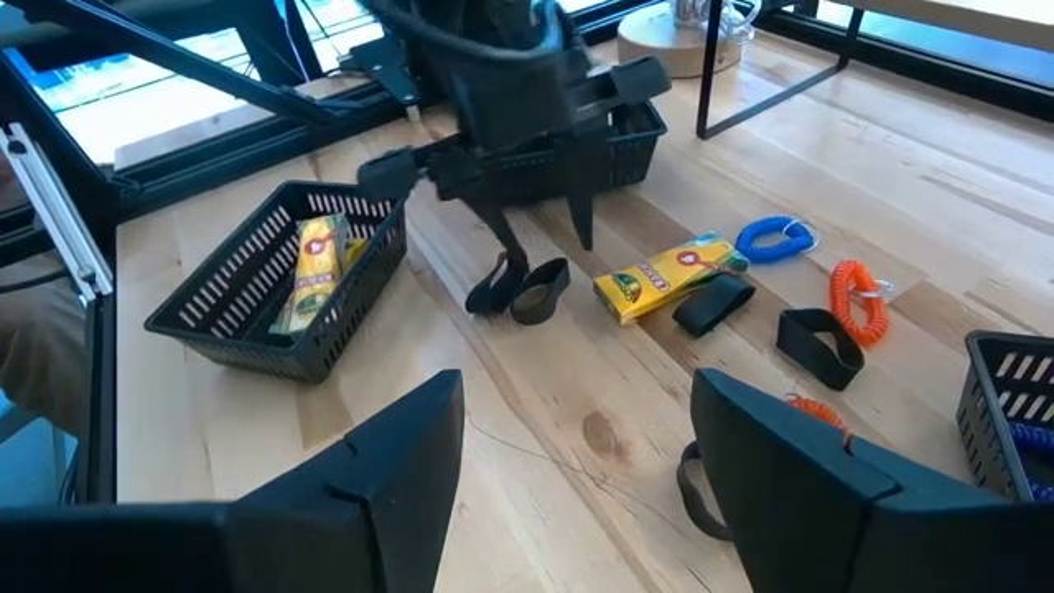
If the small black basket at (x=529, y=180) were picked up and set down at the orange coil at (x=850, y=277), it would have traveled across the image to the right.
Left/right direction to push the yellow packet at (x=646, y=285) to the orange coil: right.
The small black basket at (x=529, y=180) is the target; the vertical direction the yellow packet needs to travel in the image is up.
